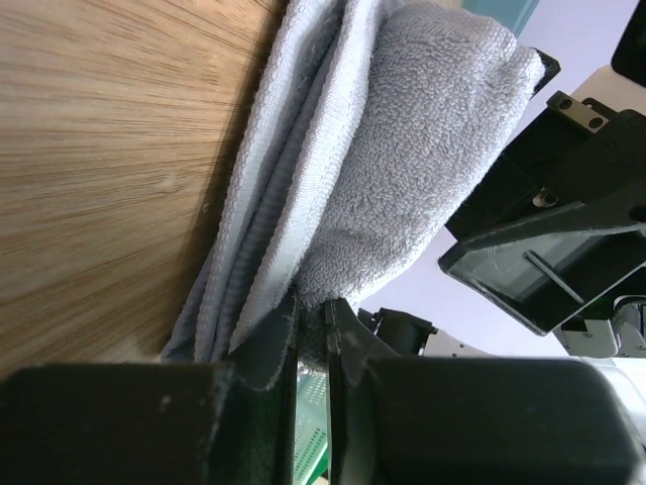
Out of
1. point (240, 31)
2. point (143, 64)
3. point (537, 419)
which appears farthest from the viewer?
point (240, 31)

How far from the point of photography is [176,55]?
66mm

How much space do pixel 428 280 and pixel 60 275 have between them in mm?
813

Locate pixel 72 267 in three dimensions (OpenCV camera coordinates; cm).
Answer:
(-4.1, 0.4, 6.4)

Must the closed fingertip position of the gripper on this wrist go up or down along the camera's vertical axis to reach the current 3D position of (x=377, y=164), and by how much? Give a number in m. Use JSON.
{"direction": "up", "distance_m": 0.045}

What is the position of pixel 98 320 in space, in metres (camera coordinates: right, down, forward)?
(-0.045, 0.015, 0.078)

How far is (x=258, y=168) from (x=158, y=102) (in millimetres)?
41

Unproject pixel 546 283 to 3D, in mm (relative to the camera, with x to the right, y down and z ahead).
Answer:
(102, 18, 180)

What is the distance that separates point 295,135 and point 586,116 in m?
0.167

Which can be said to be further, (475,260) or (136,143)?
(475,260)

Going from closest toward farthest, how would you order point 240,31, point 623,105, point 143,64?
1. point 143,64
2. point 240,31
3. point 623,105

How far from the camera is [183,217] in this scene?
0.301 ft

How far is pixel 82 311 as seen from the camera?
0.072 metres

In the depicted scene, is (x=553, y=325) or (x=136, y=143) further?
(x=553, y=325)

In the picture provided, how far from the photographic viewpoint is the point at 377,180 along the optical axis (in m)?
0.130

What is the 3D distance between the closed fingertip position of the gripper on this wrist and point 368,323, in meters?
0.414

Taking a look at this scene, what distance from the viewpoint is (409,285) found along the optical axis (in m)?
0.846

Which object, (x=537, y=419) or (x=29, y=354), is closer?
(x=537, y=419)

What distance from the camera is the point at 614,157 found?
182 millimetres

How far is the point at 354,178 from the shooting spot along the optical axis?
13.1 centimetres

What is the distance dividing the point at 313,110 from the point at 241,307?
63 millimetres

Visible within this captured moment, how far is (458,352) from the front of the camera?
50.9 centimetres

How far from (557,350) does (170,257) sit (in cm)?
85.6

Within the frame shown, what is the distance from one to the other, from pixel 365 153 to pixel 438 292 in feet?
2.431

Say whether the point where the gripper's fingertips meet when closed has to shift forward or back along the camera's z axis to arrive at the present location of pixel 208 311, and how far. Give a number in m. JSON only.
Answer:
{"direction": "back", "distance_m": 0.039}

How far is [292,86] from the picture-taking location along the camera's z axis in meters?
0.105

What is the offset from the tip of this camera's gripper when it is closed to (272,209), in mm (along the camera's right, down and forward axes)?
(-12, -29, -31)
